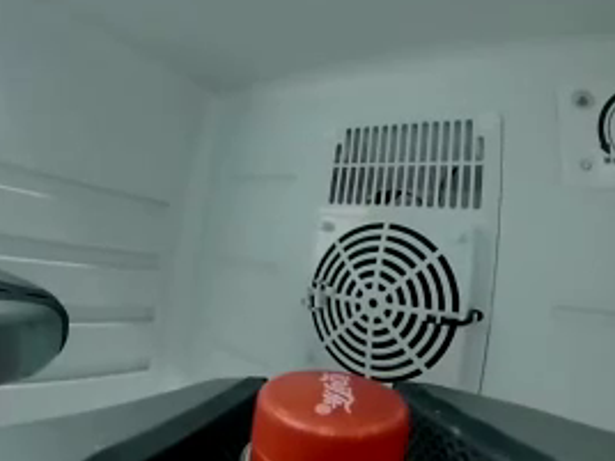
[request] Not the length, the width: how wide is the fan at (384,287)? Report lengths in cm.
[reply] 8.9 cm
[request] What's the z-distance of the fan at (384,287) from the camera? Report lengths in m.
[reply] 0.187 m
